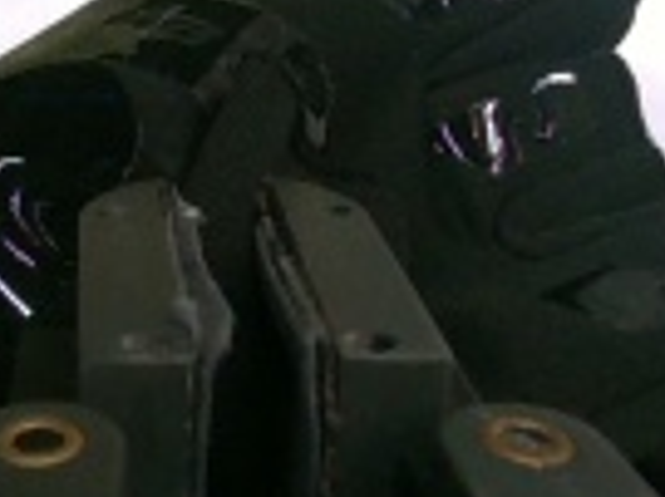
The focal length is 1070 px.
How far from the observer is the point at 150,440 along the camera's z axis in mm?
76

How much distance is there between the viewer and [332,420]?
78 millimetres

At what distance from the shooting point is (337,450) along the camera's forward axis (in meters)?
0.08

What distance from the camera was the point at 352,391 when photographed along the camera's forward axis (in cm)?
7.8
